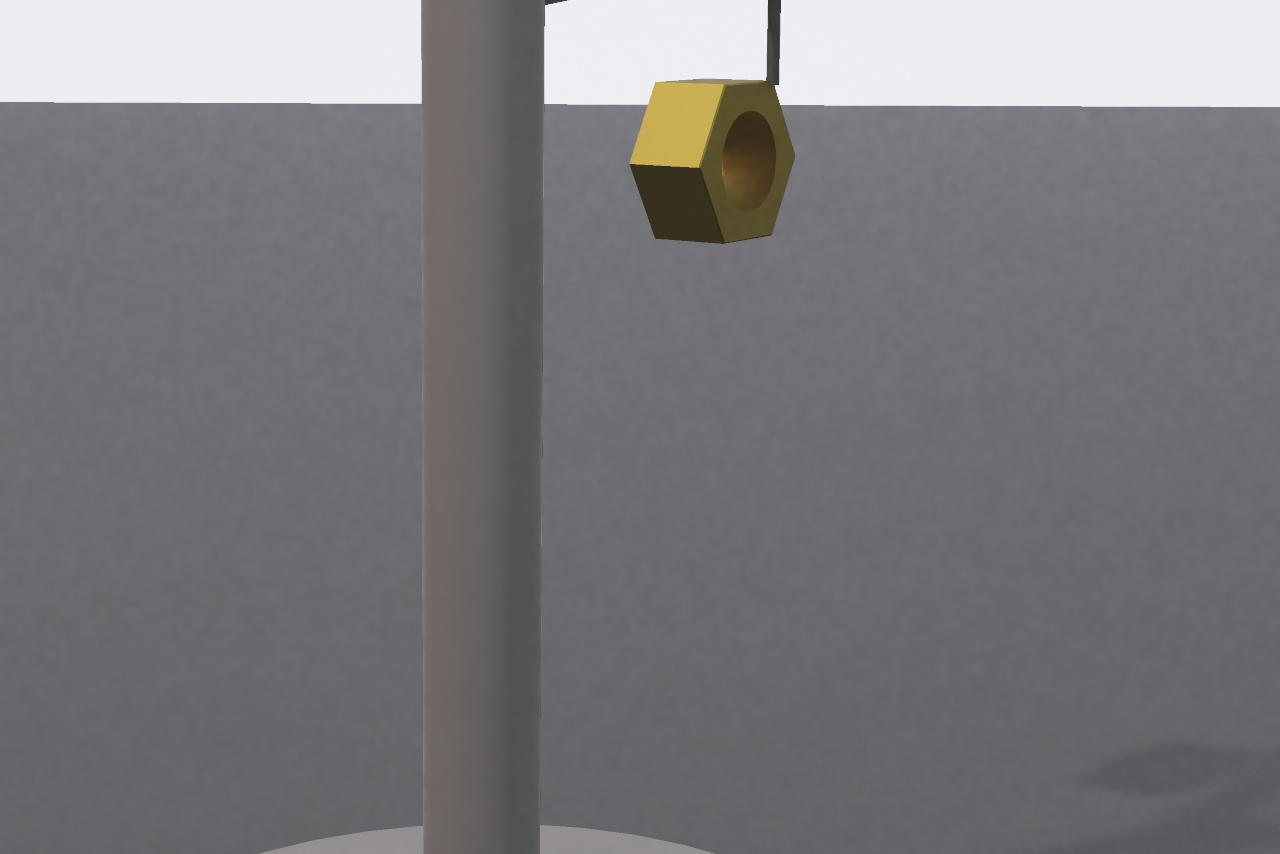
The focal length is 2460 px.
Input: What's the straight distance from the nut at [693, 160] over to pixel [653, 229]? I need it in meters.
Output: 0.022
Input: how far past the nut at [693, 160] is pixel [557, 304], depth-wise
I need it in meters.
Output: 1.060
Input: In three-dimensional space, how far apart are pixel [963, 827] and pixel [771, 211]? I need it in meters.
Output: 0.155
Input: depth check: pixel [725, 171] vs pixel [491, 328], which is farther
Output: pixel [725, 171]
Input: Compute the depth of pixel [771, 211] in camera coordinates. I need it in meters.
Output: 0.512
